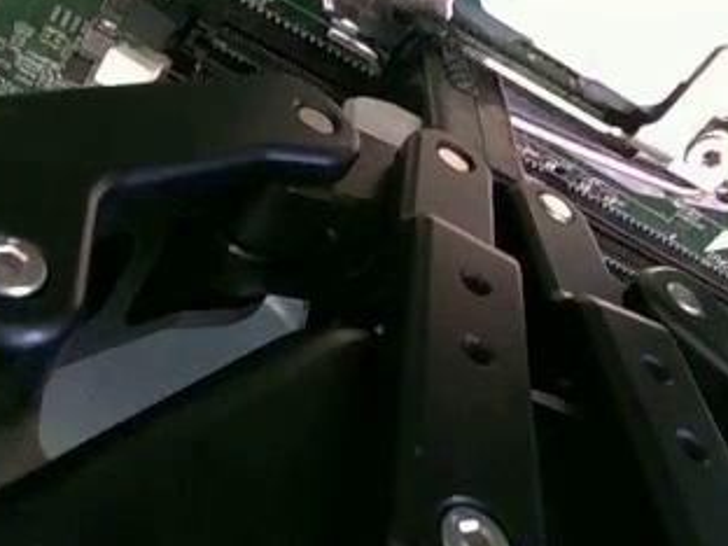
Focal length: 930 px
Where along the depth axis is pixel (x=5, y=304), counting from the camera?
Options: 7.3 cm | 14.9 cm
Answer: 7.3 cm
So how far away from us is pixel (x=264, y=544) in this picture?
Options: 4.4 cm | 6.9 cm | 10.8 cm
Answer: 6.9 cm
In terms of distance to the camera, which is greater: pixel (x=71, y=117) or pixel (x=519, y=183)?
Options: pixel (x=71, y=117) | pixel (x=519, y=183)
Answer: pixel (x=519, y=183)
How distant is pixel (x=71, y=117) from pixel (x=264, y=544)?
Options: 1.3 cm | 3.1 cm | 2.0 cm | 4.8 cm
Answer: 4.8 cm
How far back from the lens is pixel (x=624, y=320)?
Options: 10.2 cm | 18.8 cm
Answer: 10.2 cm
